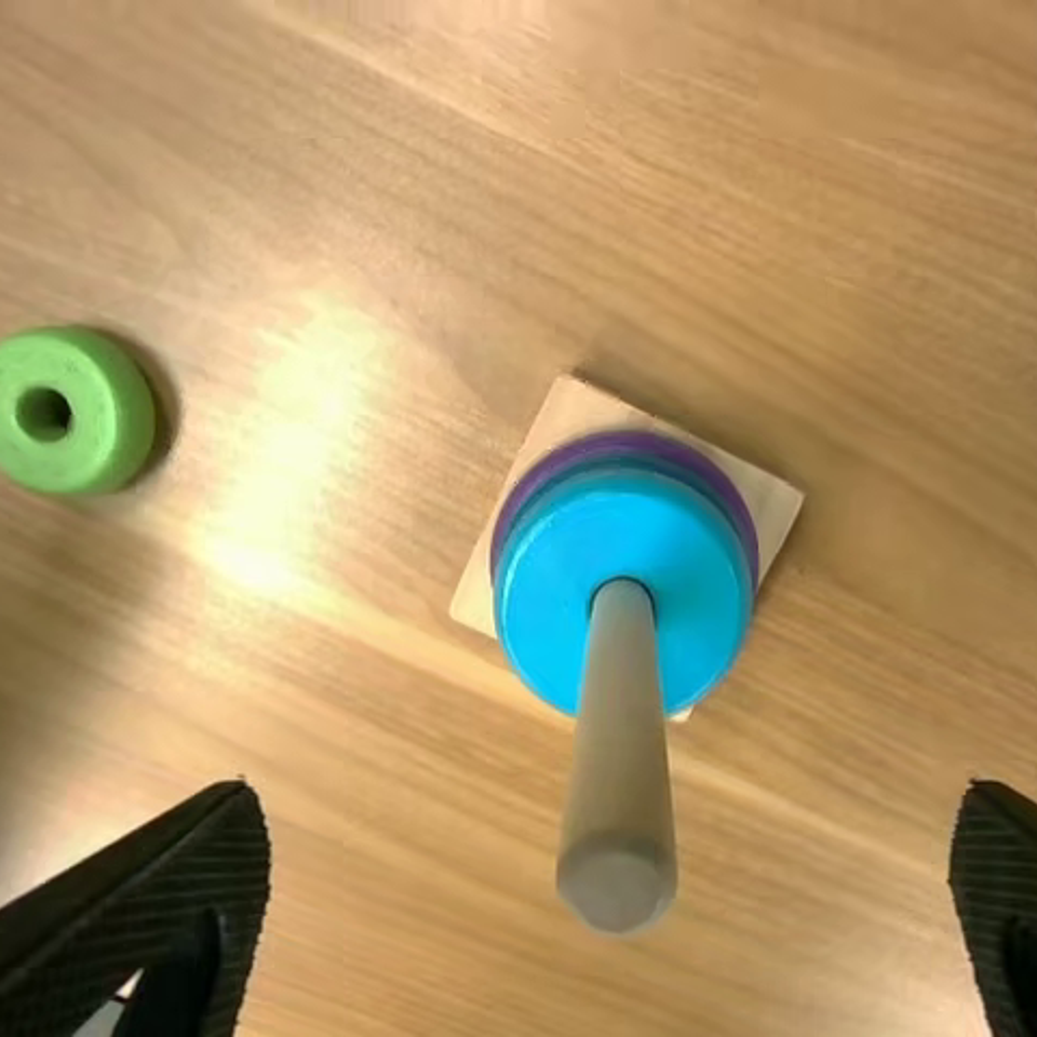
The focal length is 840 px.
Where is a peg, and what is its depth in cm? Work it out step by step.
Location: (623, 757)
Edges: (573, 758), (668, 758)
Size in the image = 668 - 573 = 95 px
Actual size: about 1.3 cm
Depth = focal length * actual size / size in the image = 840 * 1.3 / 95 = 11.5 cm
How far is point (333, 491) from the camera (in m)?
0.275
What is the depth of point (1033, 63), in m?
0.244
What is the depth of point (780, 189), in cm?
25.3
